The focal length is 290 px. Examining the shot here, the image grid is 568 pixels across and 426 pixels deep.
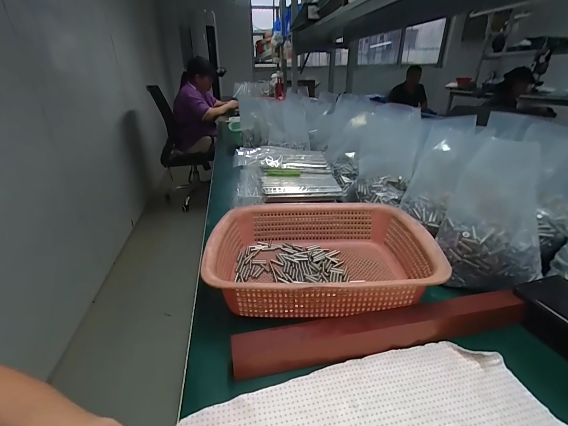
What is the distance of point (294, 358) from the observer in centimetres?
30.3

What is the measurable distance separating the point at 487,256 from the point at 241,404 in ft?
1.121

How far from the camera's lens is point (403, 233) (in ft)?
1.443

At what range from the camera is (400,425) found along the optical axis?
25.3cm

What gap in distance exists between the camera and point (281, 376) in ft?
0.960

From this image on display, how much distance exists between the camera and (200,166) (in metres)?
2.287

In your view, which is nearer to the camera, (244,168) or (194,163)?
(244,168)

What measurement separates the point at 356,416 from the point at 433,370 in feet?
0.339

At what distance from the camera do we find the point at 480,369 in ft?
0.990

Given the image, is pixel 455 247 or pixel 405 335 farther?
pixel 455 247

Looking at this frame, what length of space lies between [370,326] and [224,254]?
0.690 ft

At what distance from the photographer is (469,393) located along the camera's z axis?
0.922 ft

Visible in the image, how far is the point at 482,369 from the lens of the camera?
302mm

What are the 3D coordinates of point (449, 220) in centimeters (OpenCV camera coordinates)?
(23.8, 1.1, 41.0)

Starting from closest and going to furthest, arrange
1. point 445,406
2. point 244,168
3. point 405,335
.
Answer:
point 445,406 → point 405,335 → point 244,168

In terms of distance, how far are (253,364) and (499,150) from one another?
0.379 meters

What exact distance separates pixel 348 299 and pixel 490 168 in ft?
0.840

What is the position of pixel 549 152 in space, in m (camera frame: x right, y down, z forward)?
(0.356, -0.081, 0.382)

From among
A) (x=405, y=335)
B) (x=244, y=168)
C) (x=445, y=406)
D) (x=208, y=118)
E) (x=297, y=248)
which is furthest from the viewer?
(x=208, y=118)

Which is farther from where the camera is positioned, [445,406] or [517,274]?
[517,274]

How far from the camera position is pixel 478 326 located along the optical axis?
346mm

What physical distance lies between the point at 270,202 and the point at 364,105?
0.521 m

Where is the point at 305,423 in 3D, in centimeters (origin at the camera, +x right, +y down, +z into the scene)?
(1.9, 18.8, 25.4)
